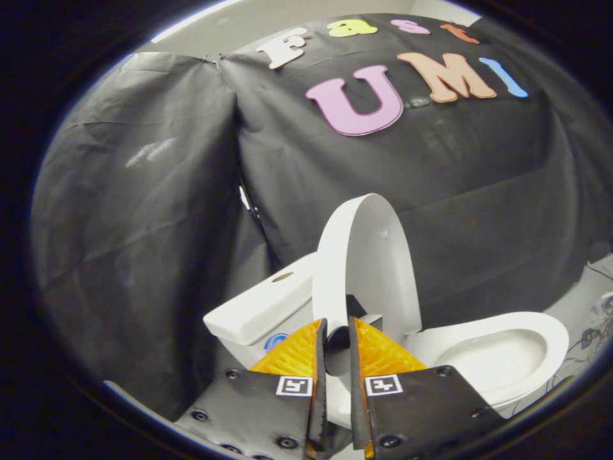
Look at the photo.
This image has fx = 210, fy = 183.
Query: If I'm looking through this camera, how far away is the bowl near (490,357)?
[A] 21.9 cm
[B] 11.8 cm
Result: [A]
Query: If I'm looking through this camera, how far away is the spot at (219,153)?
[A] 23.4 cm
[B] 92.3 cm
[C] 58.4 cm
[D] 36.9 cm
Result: [C]
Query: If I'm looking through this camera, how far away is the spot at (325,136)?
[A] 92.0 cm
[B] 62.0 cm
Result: [B]
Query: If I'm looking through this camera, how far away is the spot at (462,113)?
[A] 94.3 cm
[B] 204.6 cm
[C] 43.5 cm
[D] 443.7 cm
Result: [C]
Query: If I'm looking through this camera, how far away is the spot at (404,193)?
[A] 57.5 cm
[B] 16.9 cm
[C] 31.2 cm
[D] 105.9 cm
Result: [A]
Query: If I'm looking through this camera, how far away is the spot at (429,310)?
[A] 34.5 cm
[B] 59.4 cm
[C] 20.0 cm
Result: [B]
